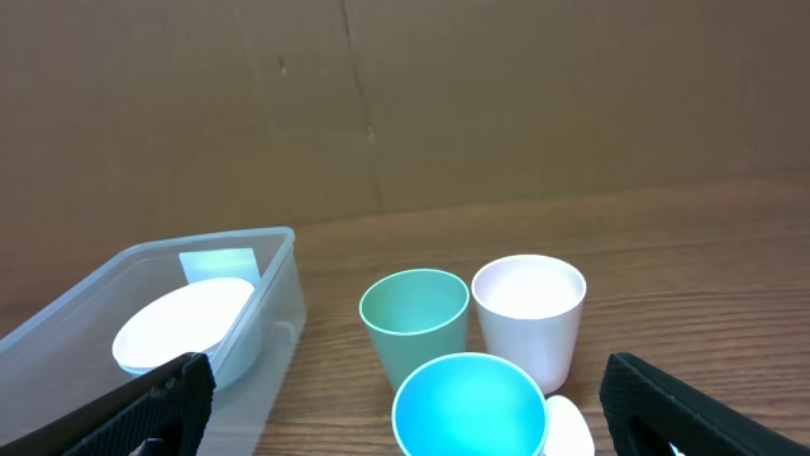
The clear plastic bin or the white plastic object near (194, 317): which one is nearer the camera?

The clear plastic bin.

